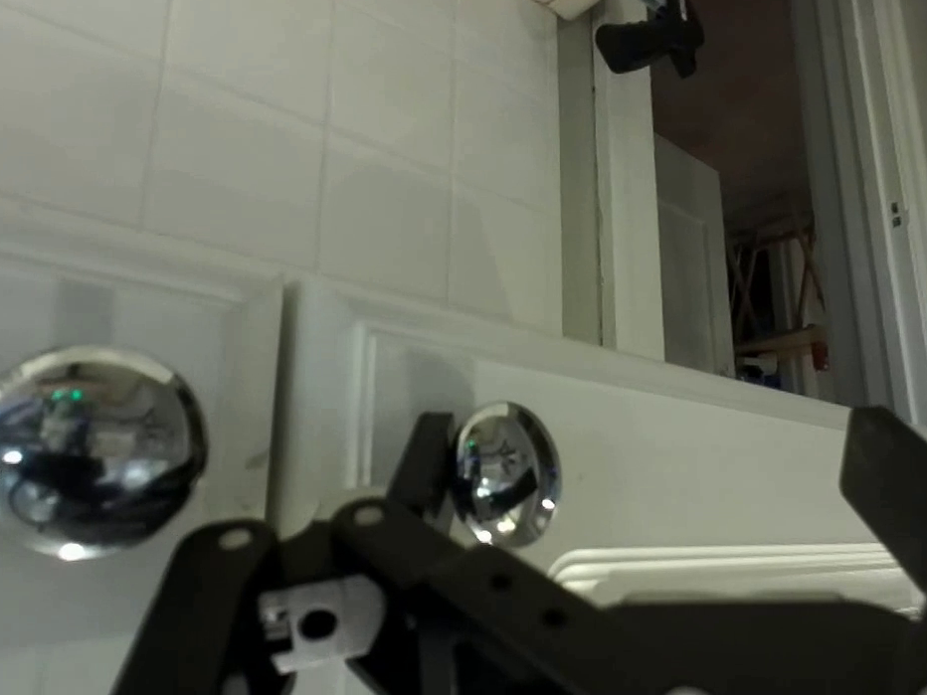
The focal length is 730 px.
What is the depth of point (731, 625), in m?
0.091
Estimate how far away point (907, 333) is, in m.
1.301
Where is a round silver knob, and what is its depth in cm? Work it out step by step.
Location: (86, 447)
Endpoints: (49, 352), (120, 547)
Apparent size = √((120 − 49)² + (547 − 352)²) = 208 px
Actual size ≈ 3.1 cm
Depth = focal length × actual size / apparent size = 730 × 3.1 / 208 = 10.9 cm
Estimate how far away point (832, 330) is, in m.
1.453
